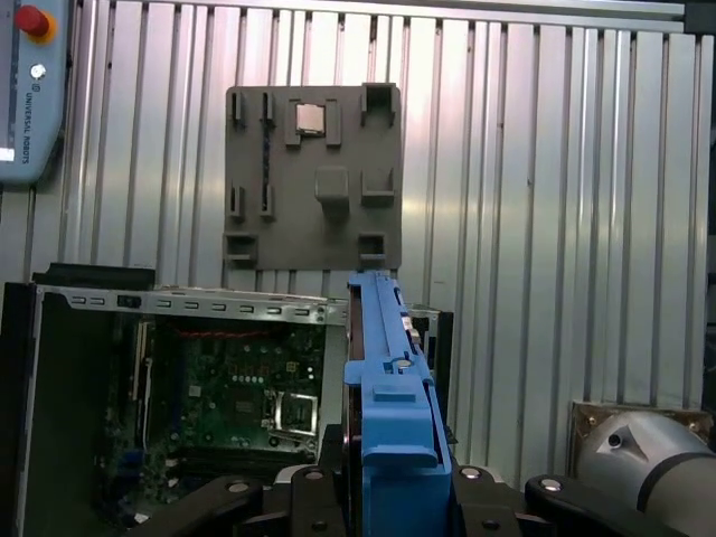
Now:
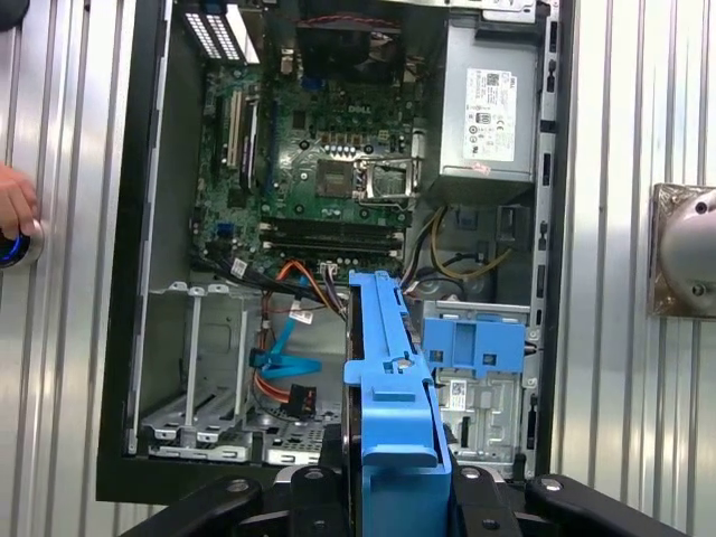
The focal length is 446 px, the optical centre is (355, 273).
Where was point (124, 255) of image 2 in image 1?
out of view
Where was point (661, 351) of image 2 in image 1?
out of view
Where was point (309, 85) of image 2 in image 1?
hidden
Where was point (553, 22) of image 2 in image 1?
[431, 337]
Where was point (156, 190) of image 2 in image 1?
[26, 511]
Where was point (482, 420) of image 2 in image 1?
out of view
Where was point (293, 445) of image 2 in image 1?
out of view
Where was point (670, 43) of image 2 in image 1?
[591, 251]
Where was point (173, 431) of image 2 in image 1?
out of view
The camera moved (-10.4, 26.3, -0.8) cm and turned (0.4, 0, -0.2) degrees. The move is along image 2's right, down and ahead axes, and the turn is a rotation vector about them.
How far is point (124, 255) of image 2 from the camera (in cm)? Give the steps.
Match in image 1: out of view, so can't triangulate
Estimated depth ~ 35.1 cm
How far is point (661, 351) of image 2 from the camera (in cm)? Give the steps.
Match in image 1: out of view, so can't triangulate
Estimated depth ~ 52.8 cm
